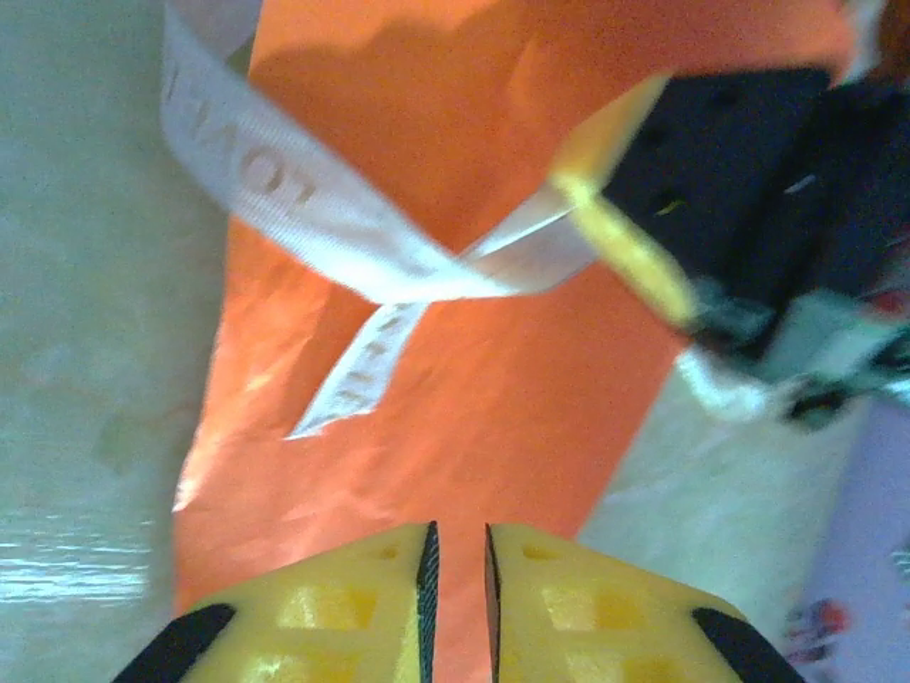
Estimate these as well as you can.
**How far forward of the tool tip is the orange paper near <506, 419>, along the tool axis?
A) 8.0 centimetres B) 5.5 centimetres C) 11.6 centimetres D) 3.8 centimetres**
C)

**Please say if the orange paper near <506, 419> is on the left or right of the tool.
A) right B) left**
A)

